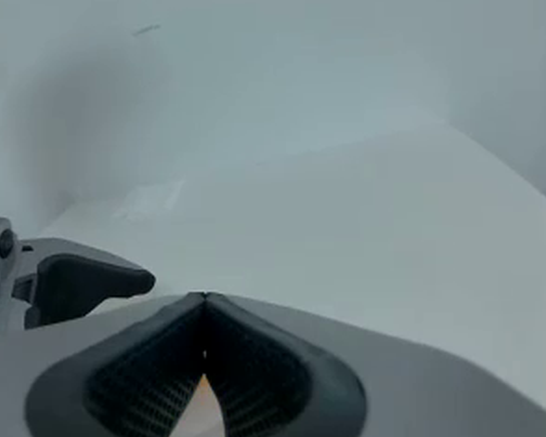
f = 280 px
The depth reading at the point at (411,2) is 32 cm.
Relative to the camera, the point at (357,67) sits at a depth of 38 cm.
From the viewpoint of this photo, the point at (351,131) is 44 cm away.
